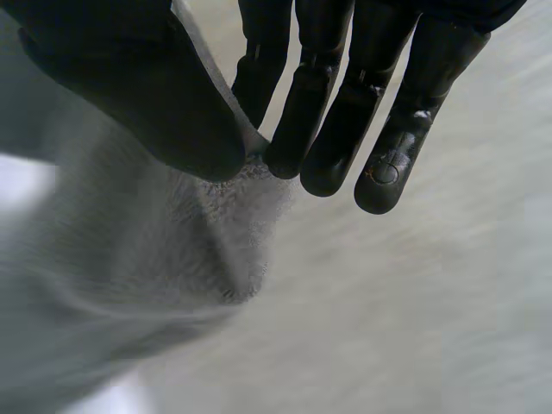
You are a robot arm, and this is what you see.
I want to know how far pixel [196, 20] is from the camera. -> About 28.2 in from the camera.
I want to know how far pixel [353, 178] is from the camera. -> About 24.1 in from the camera.
